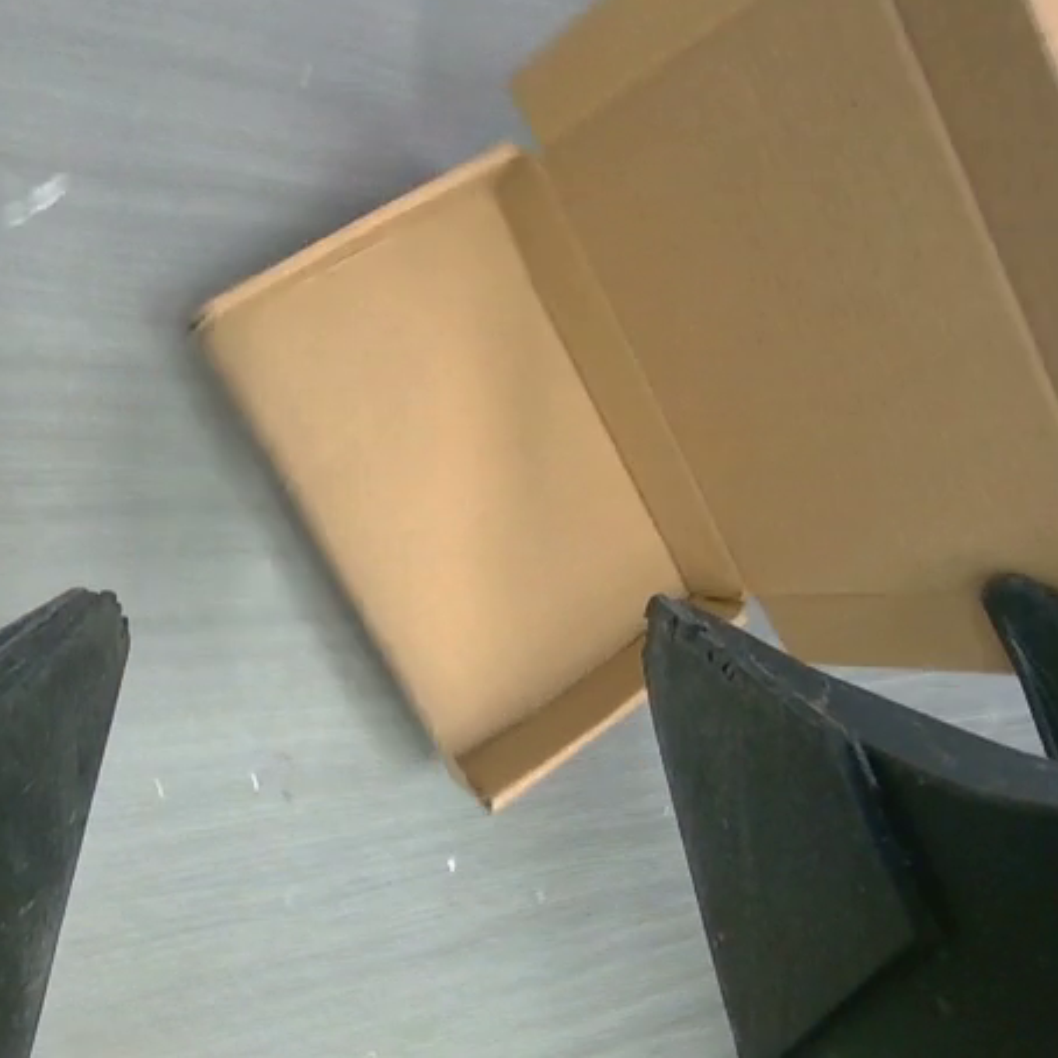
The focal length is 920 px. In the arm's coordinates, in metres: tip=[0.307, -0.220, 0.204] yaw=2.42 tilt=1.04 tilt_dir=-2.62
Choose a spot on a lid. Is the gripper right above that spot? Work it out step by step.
Lid: pixel (816, 159)
Going straight down, the gripper lands at: (123, 593)
Offset right in the picture: about 0.146 m
Offset up in the picture: about 0.119 m
Picture right, in the arm's axes = (cos(yaw), sin(yaw)) = (cos(2.42), sin(2.42)) = (-0.751, 0.661)
Picture up, in the arm's axes = (-sin(yaw), cos(yaw)) = (-0.661, -0.751)
Move = offset right * picture right + offset up * picture up = 0.146 * (-0.751, 0.661) + 0.119 * (-0.661, -0.751) = (-0.188, 0.007) m
Goal = tip + move = (0.307, -0.220) + (-0.188, 0.007) = (0.119, -0.213) m
Distance to move = sqrt((-0.188)^2 + 0.007^2) = 0.188 m
Lined up (within 0.02 m)? 0.188 >= 0.02, so no
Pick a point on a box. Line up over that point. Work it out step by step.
Box: pixel (791, 334)
Going straight down, the gripper lands at: (123, 593)
Offset right in the picture: about 0.172 m
Offset up in the picture: about 0.081 m
Picture right, in the arm's axes = (cos(yaw), sin(yaw)) = (cos(2.42), sin(2.42)) = (-0.751, 0.661)
Picture up, in the arm's axes = (-sin(yaw), cos(yaw)) = (-0.661, -0.751)
Move = offset right * picture right + offset up * picture up = 0.172 * (-0.751, 0.661) + 0.081 * (-0.661, -0.751) = (-0.183, 0.053) m
Goal = tip + move = (0.307, -0.220) + (-0.183, 0.053) = (0.124, -0.167) m
Distance to move = sqrt((-0.183)^2 + 0.053^2) = 0.191 m
Lined up to begin with (within 0.02 m)? 0.191 >= 0.02, so no
